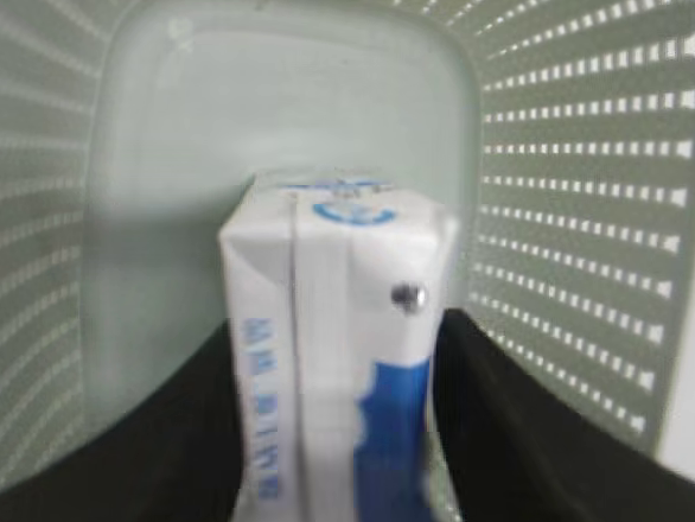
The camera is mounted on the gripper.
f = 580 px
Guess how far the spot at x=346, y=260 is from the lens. 8.2 cm
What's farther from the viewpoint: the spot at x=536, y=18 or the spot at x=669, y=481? The spot at x=536, y=18
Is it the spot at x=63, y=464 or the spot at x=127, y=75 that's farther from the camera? The spot at x=127, y=75
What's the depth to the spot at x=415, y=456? 9.3 cm
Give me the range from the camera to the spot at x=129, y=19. 16.8 cm
